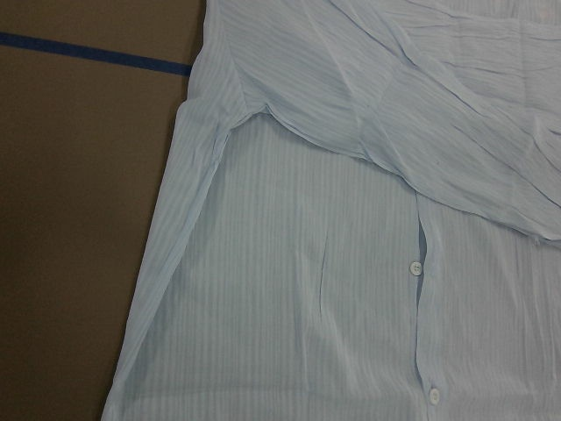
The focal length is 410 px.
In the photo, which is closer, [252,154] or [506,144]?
[252,154]

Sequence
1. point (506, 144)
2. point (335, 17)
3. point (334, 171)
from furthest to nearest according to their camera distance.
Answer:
1. point (506, 144)
2. point (335, 17)
3. point (334, 171)

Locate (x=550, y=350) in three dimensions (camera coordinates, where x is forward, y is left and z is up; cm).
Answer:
(40.8, -27.1, -13.8)

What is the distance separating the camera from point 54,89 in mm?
298

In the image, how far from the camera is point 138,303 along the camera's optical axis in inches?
11.25

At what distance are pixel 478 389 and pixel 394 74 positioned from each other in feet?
1.001

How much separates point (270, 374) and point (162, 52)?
10.61 inches

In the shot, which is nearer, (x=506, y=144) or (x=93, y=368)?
(x=93, y=368)

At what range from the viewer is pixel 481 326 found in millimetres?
385

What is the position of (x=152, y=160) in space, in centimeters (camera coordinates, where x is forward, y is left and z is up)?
(31.3, 9.9, 4.1)

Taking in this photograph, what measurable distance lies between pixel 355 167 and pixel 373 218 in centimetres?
4.9

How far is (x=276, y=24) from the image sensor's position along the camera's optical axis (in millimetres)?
365

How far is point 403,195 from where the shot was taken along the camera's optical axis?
38.0cm

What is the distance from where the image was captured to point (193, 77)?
12.94 inches

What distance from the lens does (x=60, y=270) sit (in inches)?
11.10

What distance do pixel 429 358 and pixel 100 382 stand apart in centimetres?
26.9

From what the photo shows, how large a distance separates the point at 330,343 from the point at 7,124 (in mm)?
291

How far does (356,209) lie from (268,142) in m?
0.097

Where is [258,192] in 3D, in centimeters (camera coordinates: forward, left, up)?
(33.5, 1.9, 1.7)

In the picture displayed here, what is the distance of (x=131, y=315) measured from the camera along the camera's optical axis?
11.19 inches

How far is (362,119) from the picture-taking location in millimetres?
371

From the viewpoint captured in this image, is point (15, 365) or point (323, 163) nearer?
point (15, 365)

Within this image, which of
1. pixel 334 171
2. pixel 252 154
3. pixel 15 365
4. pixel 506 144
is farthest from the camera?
pixel 506 144
